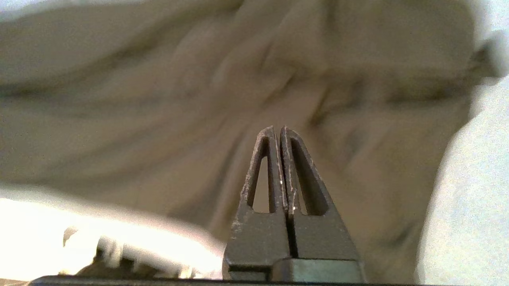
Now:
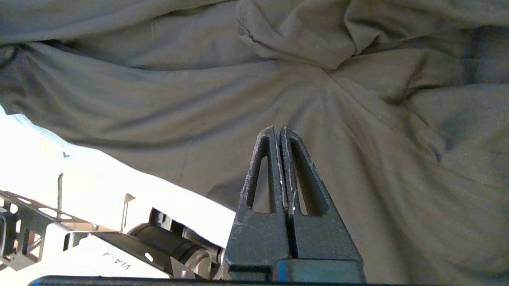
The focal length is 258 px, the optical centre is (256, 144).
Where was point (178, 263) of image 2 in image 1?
out of view
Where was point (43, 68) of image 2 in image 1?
out of view
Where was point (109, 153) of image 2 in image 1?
[55, 191]
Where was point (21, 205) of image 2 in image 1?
out of view
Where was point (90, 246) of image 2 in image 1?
out of view
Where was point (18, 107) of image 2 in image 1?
out of view
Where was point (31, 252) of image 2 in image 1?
out of view
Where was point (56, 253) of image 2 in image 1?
out of view
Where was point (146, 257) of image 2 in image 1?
out of view
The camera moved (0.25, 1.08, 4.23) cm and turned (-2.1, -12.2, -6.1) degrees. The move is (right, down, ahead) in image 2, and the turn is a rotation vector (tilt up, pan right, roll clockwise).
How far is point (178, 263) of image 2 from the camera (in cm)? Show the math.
In image 1: out of view, so can't triangulate
Depth by eye ≈ 47.6 cm
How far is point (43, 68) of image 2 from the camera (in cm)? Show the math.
In image 1: out of view, so can't triangulate
Depth by eye ≈ 33.7 cm
